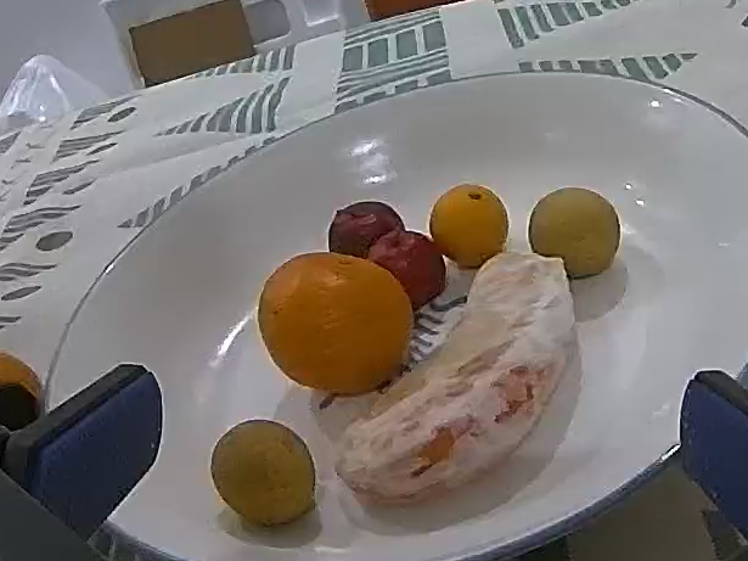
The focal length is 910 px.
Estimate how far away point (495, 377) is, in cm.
20.9
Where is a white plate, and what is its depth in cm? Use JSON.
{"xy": [691, 293], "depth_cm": 22.6}
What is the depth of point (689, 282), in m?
0.231
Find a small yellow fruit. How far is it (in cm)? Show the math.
Pixel: (467, 222)
Edge pixels: (439, 246), (500, 201)
Apparent size = sqrt((500 - 439)^2 + (246 - 201)^2) = 76 px
Real size ≈ 2.3 cm
Depth = focal length * real size / apparent size = 910 * 2.3 / 76 = 27.5 cm
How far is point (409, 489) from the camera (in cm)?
20.3
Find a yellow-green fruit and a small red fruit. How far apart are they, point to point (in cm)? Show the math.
Yellow-green fruit: pixel (575, 228), depth ≈ 25.8 cm
Small red fruit: pixel (421, 261), depth ≈ 26.9 cm
Offset in the image plane ≈ 4.5 cm
Depth offset = 26.9 - 25.8 = 1.1 cm
Total distance = sqrt(offset in the image plane^2 + depth offset^2) = sqrt(4.5^2 + 1.1^2) = 4.6 cm
